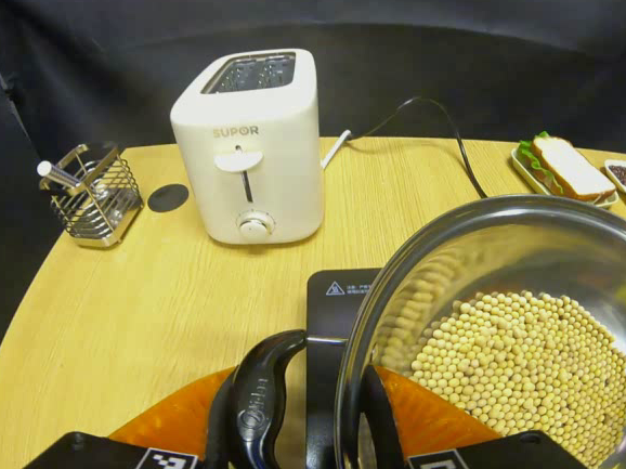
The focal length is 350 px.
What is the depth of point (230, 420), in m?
0.10
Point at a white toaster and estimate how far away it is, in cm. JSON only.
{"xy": [243, 114], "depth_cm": 21.9}
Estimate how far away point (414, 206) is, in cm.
36.5
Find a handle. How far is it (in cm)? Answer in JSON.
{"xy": [257, 399], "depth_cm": 10.8}
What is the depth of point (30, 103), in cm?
41.7
